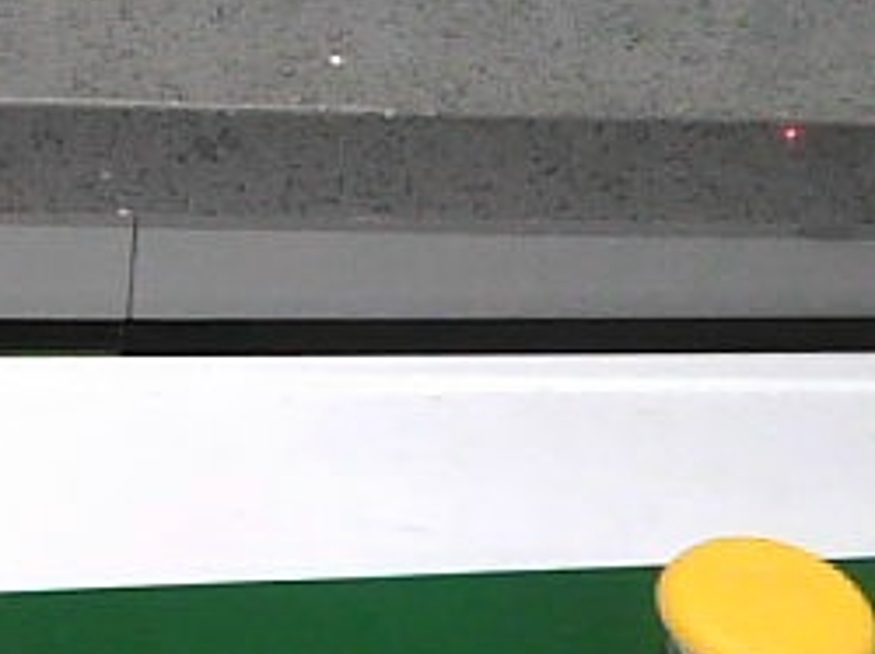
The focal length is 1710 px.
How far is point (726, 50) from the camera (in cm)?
57.7
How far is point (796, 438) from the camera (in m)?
0.58
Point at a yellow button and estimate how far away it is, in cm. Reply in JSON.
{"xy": [761, 610], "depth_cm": 31.2}
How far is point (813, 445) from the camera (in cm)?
57.5
